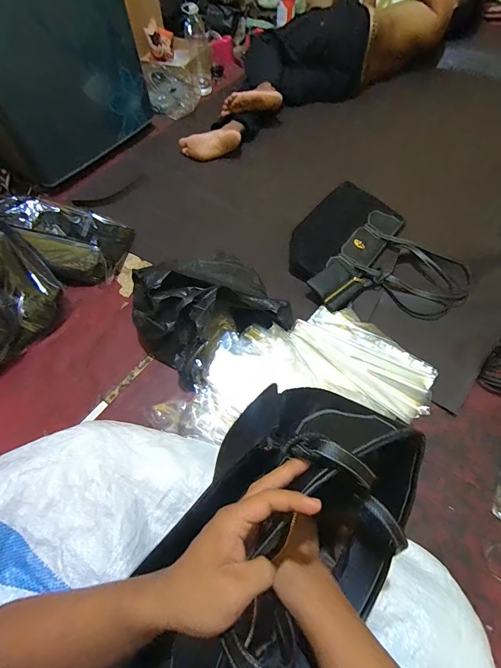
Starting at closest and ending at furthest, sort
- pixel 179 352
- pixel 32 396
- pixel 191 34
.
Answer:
pixel 179 352 → pixel 32 396 → pixel 191 34

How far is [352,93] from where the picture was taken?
1626 millimetres

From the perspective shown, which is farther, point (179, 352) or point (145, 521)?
point (179, 352)

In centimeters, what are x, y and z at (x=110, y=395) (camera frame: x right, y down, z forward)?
(-32.3, 14.2, 80.3)

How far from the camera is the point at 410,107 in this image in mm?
1567

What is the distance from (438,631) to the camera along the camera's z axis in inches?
15.82

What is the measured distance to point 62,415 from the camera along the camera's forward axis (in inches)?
35.95

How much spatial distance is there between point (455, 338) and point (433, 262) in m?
0.235

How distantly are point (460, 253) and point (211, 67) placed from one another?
1.542 meters

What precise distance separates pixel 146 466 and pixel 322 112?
1.594m

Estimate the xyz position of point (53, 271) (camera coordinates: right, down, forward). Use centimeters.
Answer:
(-50.7, -16.0, 89.6)

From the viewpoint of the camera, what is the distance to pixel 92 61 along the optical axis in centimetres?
116.8

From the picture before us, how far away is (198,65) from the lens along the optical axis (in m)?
1.660

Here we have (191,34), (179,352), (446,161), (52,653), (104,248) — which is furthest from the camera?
(191,34)

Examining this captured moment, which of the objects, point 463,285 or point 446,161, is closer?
point 463,285

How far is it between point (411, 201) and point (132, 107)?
1.081 meters

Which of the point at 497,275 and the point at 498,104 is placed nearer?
the point at 497,275

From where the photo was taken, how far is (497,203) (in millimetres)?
1153

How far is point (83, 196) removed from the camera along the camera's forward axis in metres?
1.308

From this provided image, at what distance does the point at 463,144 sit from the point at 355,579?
5.248 ft

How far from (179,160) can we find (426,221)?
0.973 m

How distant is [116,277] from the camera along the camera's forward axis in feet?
3.288

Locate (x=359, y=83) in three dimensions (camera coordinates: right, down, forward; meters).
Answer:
(0.504, -1.164, 1.618)
